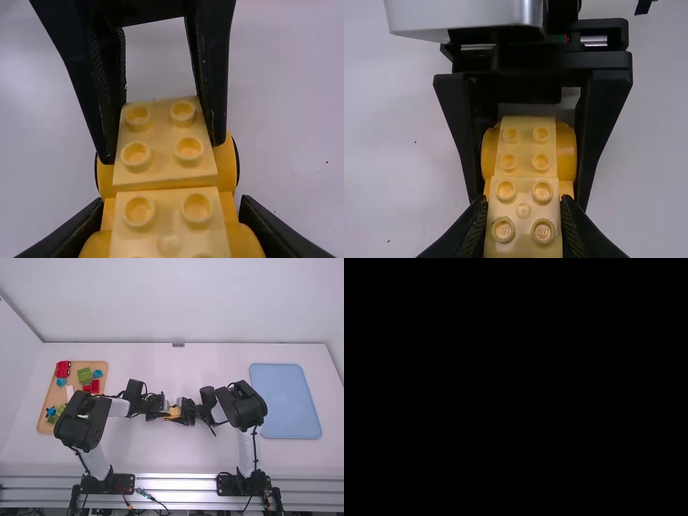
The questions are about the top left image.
Work out whether, in its camera frame, the gripper shifts up or down to point straight at the studded block at <164, 141>.
A) up B) down
-> A
What's the horizontal offset of the studded block at <164, 141> from the tool tip in this view? (in centimeters)
-> 0.3 cm left
